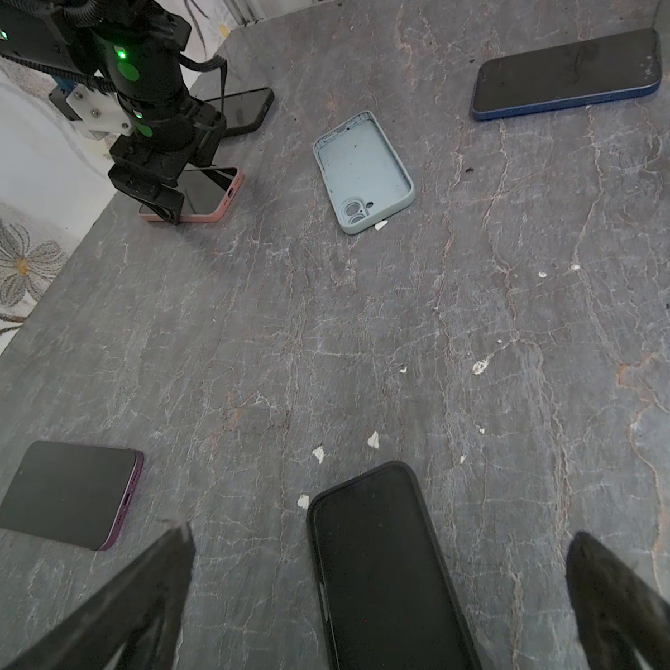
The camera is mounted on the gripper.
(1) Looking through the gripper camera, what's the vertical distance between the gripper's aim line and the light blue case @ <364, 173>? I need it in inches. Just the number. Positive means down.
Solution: -2.0
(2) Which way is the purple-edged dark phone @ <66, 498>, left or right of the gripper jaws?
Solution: left
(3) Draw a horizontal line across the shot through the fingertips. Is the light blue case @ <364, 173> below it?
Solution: no
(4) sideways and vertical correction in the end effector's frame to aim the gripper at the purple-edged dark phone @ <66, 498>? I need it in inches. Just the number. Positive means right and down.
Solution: -10.2, 6.7
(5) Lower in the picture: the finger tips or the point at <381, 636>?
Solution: the point at <381, 636>
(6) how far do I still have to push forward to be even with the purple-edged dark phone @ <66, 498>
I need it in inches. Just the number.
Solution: 6.4
